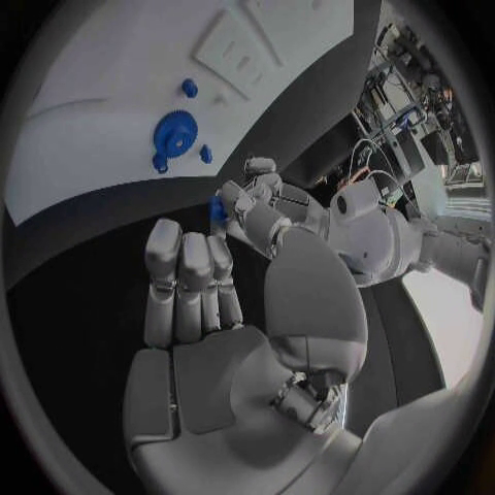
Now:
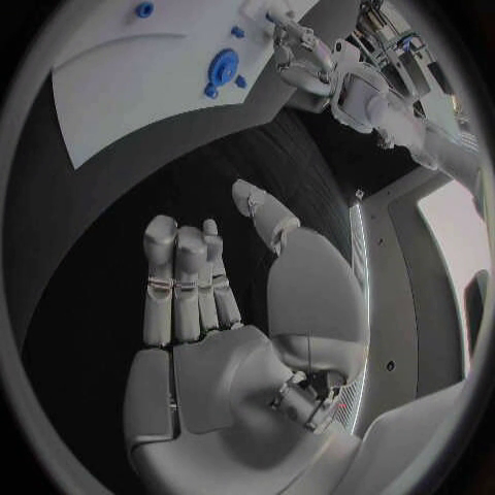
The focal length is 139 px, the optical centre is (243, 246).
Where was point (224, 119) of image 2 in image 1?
[193, 189]
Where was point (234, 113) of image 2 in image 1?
[207, 184]
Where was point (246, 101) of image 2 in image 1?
[220, 174]
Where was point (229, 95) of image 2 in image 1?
[194, 166]
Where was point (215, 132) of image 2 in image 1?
[182, 201]
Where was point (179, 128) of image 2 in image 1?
[130, 196]
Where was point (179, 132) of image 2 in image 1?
[131, 200]
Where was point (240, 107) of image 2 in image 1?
[215, 179]
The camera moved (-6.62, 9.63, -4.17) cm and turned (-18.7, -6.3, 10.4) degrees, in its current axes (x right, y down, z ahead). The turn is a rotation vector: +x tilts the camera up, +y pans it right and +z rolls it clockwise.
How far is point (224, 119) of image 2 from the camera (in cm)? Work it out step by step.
Same point in image 1: (193, 189)
Lens distortion: too large to triangulate
Estimated depth: about 33.5 cm
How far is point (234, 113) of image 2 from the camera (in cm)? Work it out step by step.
Same point in image 1: (207, 184)
Lens distortion: too large to triangulate
Estimated depth: about 35.1 cm
